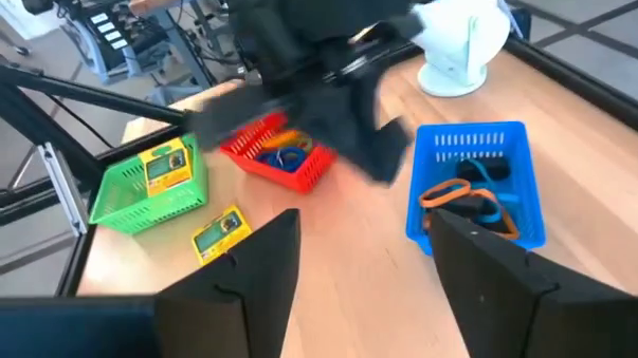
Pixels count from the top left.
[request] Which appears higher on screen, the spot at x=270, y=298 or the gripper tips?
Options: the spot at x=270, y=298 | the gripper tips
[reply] the gripper tips
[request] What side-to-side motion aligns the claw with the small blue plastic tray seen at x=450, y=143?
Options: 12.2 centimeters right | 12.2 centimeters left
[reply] 12.2 centimeters right
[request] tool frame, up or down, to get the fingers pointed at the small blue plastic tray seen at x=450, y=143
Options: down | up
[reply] down
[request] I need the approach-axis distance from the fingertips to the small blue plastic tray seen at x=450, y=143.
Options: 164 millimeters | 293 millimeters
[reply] 293 millimeters
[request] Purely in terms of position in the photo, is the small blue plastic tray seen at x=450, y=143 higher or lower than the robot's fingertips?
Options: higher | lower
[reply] higher
